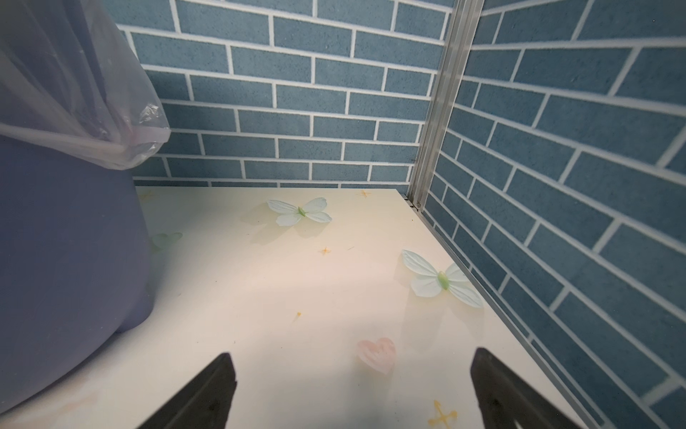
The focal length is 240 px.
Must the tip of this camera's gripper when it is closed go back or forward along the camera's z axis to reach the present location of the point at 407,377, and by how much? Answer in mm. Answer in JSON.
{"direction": "forward", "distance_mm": 117}

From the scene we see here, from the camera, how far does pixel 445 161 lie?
0.460 metres

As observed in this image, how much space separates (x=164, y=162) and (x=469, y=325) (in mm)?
515

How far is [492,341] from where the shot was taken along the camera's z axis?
252 millimetres

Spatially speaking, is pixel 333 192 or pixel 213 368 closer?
pixel 213 368

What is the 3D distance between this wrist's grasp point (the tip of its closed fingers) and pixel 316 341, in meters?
0.147

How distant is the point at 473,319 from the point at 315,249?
8.13 inches

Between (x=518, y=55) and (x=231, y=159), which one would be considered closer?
(x=518, y=55)

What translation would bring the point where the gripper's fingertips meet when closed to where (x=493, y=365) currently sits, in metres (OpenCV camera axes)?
(0.049, -0.005, -0.015)

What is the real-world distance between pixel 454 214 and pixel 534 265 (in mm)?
159

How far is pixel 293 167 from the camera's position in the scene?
47.3 cm

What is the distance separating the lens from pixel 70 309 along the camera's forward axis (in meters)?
0.155

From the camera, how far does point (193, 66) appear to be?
1.180 ft

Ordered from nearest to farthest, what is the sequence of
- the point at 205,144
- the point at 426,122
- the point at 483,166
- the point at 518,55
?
1. the point at 518,55
2. the point at 483,166
3. the point at 205,144
4. the point at 426,122

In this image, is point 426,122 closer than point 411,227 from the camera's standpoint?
No

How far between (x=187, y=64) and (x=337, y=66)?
0.228 meters

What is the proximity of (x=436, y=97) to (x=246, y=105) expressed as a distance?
344 millimetres

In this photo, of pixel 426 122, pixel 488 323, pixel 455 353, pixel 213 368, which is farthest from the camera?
pixel 426 122

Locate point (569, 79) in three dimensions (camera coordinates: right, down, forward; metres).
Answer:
(0.240, -0.139, 0.255)

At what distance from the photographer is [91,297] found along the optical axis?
0.164 meters

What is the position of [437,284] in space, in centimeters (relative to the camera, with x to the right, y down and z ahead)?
(12.0, 7.6, 30.9)

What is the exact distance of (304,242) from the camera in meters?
0.345

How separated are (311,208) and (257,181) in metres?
0.136

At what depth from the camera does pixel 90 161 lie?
0.138 metres

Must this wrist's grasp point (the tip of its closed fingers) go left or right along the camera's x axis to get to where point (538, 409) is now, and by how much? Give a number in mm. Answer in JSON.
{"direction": "right", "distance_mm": 51}

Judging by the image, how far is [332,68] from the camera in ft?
1.324

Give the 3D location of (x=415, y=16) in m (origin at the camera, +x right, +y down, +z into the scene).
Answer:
(0.117, -0.310, 0.393)
